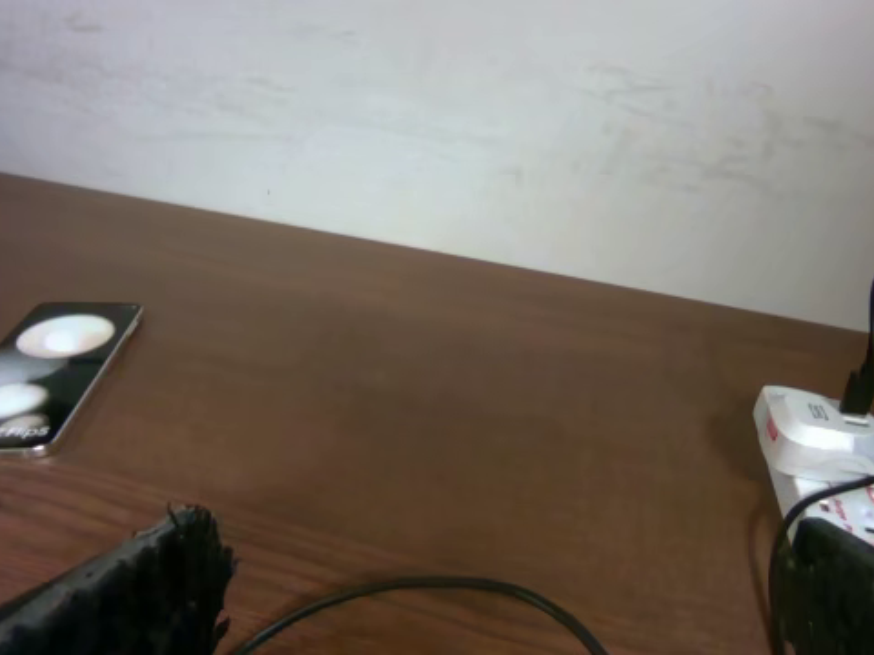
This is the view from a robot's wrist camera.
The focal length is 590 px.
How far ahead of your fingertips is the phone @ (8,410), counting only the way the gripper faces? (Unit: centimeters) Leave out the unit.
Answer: 21.3
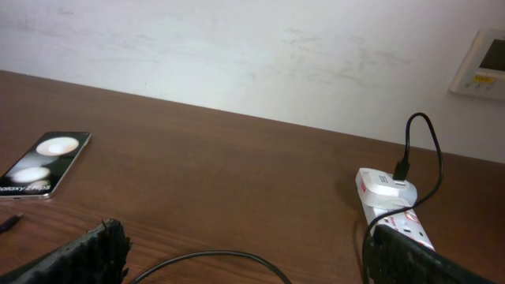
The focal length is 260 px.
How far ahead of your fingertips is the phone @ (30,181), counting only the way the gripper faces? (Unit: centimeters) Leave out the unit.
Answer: 20.8
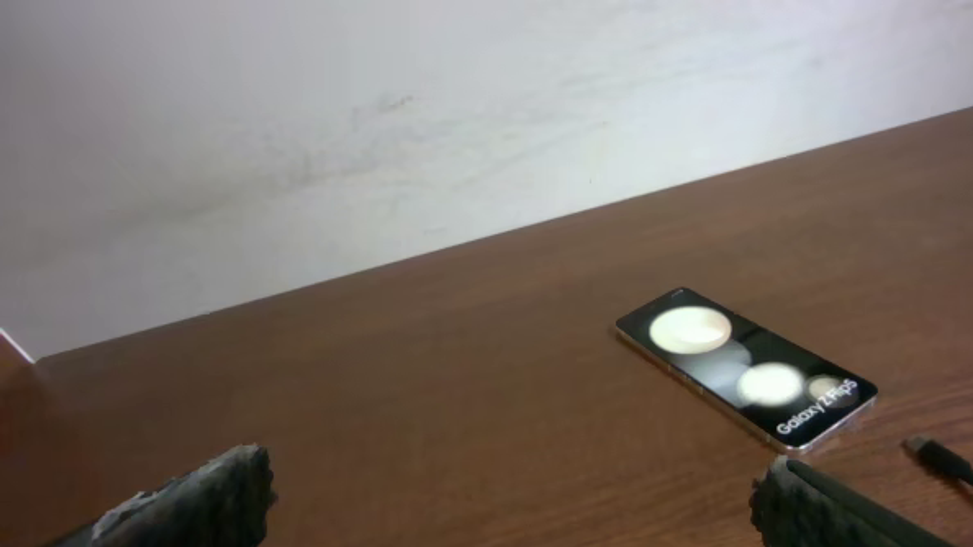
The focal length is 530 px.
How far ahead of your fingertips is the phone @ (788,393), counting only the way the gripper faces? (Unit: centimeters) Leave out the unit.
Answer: 18.4
